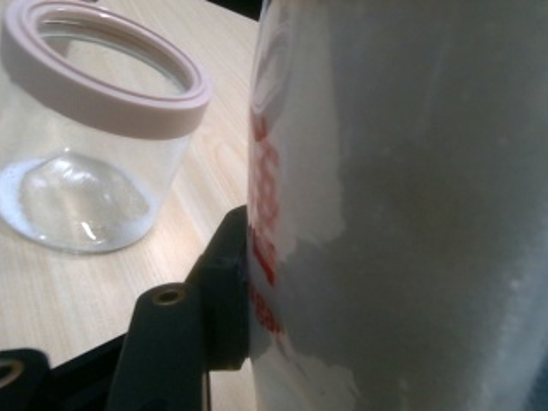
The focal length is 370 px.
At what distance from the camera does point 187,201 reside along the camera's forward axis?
252 mm

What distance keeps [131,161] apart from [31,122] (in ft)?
0.121

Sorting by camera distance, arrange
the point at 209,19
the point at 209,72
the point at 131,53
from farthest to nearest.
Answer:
the point at 209,19 → the point at 209,72 → the point at 131,53

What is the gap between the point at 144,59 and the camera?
0.185 meters

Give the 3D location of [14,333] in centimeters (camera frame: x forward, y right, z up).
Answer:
(15.4, -10.1, -5.0)

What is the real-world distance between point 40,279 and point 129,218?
4.9 cm

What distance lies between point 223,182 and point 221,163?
2.4 cm

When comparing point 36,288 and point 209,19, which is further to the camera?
point 209,19

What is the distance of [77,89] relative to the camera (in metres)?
0.134

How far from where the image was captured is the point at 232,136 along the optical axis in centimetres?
33.9

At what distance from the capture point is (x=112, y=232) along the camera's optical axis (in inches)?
7.95

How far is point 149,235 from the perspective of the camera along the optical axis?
0.716 feet

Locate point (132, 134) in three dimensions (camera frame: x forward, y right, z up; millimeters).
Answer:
(150, -55, 28)

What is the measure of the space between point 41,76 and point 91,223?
0.085 meters

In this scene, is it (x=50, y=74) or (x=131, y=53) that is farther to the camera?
(x=131, y=53)

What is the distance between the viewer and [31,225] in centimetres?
18.6

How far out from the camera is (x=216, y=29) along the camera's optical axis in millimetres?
516
